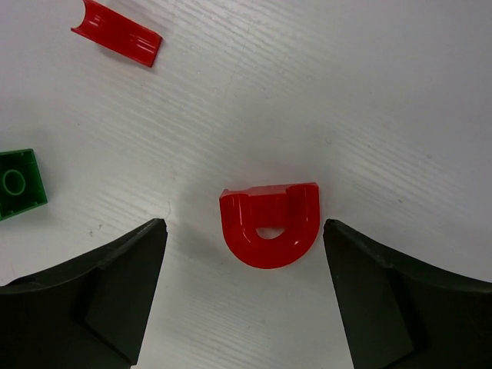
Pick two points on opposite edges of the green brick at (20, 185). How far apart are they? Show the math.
Physical size: about 3.1 cm
Edges: (16, 151), (23, 210)
Apparent size = sqrt((23 - 16)^2 + (210 - 151)^2) = 59 px
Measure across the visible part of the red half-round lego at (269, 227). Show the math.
Physical size: about 4.7 cm
Edges: (223, 231), (319, 223)
Apparent size = sqrt((319 - 223)^2 + (231 - 223)^2) = 96 px
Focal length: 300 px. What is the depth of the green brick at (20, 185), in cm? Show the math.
Depth = focal length * physical size / apparent size = 300 * 3.1 / 59 = 15.8 cm
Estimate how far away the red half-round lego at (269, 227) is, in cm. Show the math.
Depth = focal length * physical size / apparent size = 300 * 4.7 / 96 = 14.7 cm
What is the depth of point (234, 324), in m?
0.17
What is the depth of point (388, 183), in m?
0.15
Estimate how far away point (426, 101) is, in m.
0.14
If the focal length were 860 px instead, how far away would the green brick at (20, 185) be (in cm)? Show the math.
Depth = focal length * physical size / apparent size = 860 * 3.1 / 59 = 45.2 cm
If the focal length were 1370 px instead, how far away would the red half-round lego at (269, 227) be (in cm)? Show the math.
Depth = focal length * physical size / apparent size = 1370 * 4.7 / 96 = 67.1 cm
